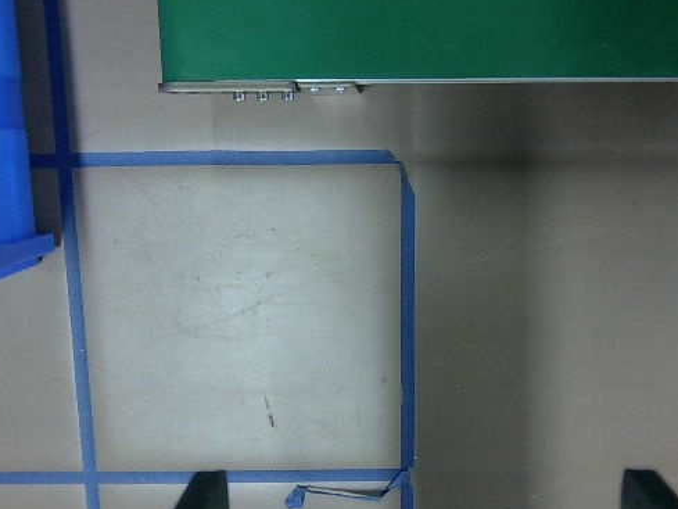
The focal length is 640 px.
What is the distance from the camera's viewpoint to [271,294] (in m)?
0.47

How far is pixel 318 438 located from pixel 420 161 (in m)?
0.22

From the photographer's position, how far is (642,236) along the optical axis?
448mm

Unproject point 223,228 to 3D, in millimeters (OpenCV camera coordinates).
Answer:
(-82, -19, 464)

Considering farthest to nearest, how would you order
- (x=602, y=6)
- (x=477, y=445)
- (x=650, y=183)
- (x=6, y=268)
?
(x=477, y=445) > (x=650, y=183) > (x=6, y=268) > (x=602, y=6)

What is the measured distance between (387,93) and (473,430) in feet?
0.84

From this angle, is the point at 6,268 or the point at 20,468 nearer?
the point at 6,268

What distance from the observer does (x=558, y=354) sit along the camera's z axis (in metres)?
0.47

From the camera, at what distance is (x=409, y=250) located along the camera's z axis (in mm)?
459

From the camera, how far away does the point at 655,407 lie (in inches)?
18.48

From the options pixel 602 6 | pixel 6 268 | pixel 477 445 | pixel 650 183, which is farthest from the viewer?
pixel 477 445

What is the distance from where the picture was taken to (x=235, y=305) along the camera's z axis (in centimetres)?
47.4

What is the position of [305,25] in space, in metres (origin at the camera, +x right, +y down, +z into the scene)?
(-0.019, -0.131, 0.370)

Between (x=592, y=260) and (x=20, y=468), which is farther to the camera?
(x=20, y=468)

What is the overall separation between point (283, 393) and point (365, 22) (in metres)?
0.27

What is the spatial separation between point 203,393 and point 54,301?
12.5 cm

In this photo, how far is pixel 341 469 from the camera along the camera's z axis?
491 mm

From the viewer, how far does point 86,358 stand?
0.49m

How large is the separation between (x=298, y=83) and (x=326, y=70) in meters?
0.02

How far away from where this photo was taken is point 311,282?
46.7cm

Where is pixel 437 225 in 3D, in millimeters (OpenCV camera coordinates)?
(70, -21, 455)

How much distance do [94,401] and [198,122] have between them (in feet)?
0.73

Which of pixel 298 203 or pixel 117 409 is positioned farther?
pixel 117 409
